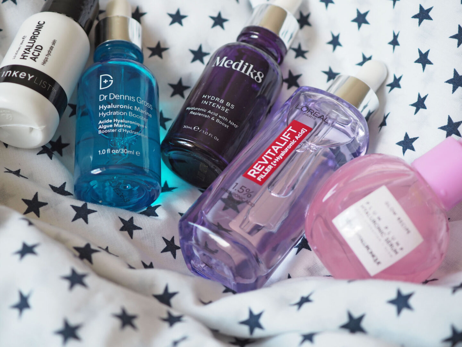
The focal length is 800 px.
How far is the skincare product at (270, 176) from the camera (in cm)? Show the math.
Endpoints: (378, 61), (205, 278)
Real size: about 10.9 cm
Apparent size = sqrt((378 - 205)^2 + (278 - 61)^2) = 278 px
Distance from the camera = focal length * real size / apparent size = 800 * 10.9 / 278 = 31.4 cm
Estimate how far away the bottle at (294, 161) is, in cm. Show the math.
Endpoints: (375, 60), (202, 276)
Real size: about 10.8 cm
Apparent size = sqrt((375 - 202)^2 + (276 - 60)^2) = 277 px
Distance from the camera = focal length * real size / apparent size = 800 * 10.8 / 277 = 31.2 cm
